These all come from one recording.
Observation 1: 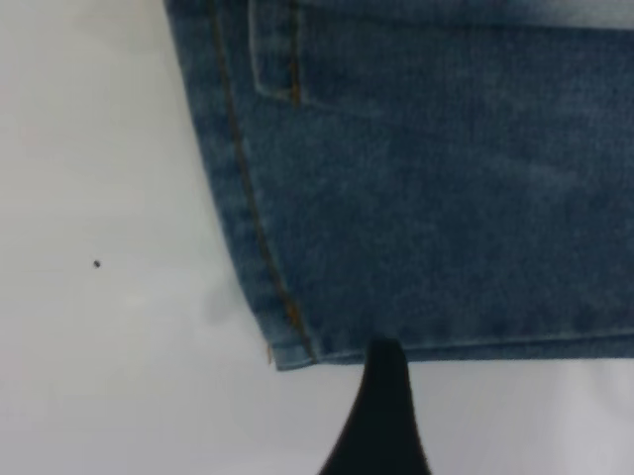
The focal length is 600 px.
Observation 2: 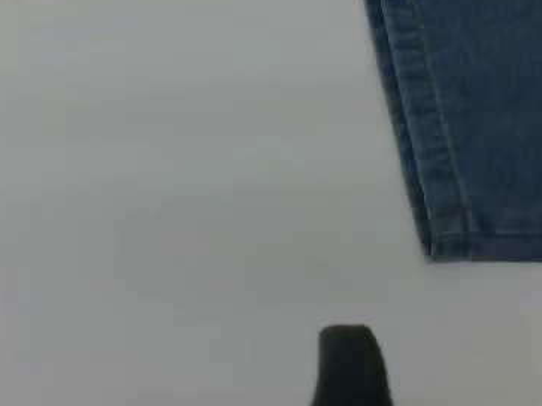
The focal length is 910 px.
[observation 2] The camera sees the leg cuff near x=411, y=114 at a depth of four hundred twenty-eight millimetres.
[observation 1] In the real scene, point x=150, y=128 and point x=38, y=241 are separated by sixty-seven millimetres, point to point.
